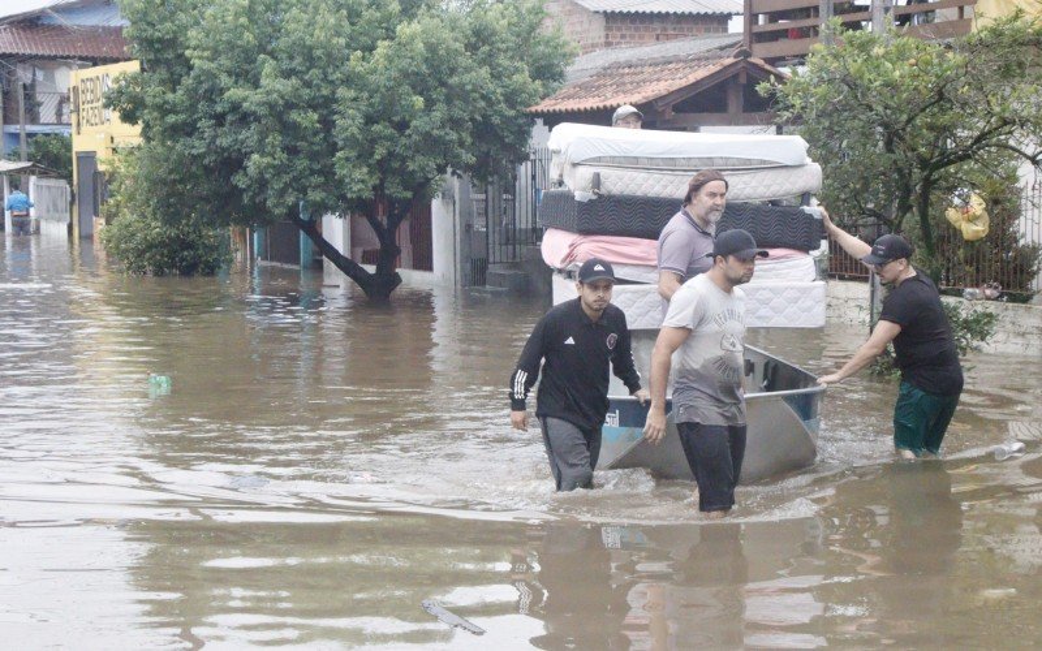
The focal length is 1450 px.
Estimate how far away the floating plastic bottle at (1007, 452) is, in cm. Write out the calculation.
Edges: (993, 455), (1025, 444)
Actual size ≈ 24.0 cm
Apparent size = sqrt((1025 - 993)^2 + (455 - 444)^2) = 34 px
Depth = focal length * actual size / apparent size = 1450 * 24.0 / 34 = 1023.5 cm
